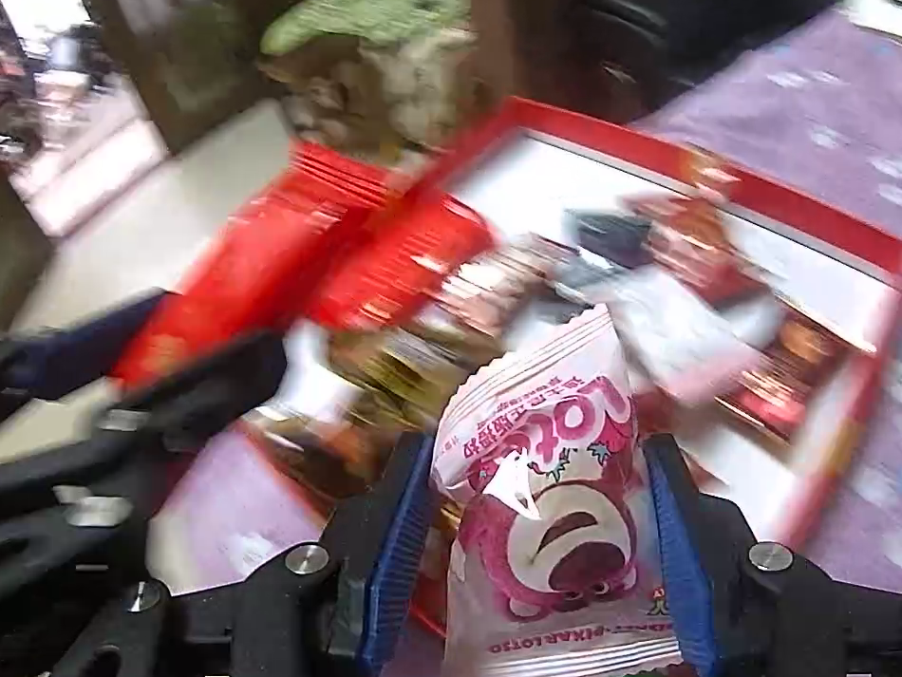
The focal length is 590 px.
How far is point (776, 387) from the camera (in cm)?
22.3
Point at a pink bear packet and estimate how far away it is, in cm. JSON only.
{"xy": [555, 578], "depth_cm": 9.1}
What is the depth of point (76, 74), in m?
2.743
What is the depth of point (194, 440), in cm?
10.0
